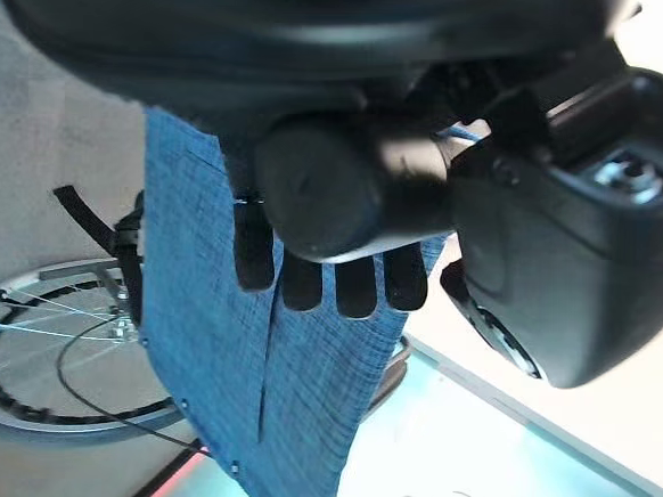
est. distance the spot at (583,375) to the spot at (98,282) (centimeters): 97.2
the spot at (583,375) distance from viewpoint (centimeters): 7.5
d(the spot at (291,239), the spot at (480,190)) (centimeters): 3.9
d_depth(the spot at (98,282), the spot at (300,164)) (centimeters): 76.2
estimated 3D distance, the spot at (300,164) to the spot at (59,136) (centimeters): 80.0
camera-to-spot at (59,136) distance (centimeters): 65.9
range to the spot at (291,239) (centimeters): 7.4
measured depth of the spot at (420,95) (centimeters): 6.3
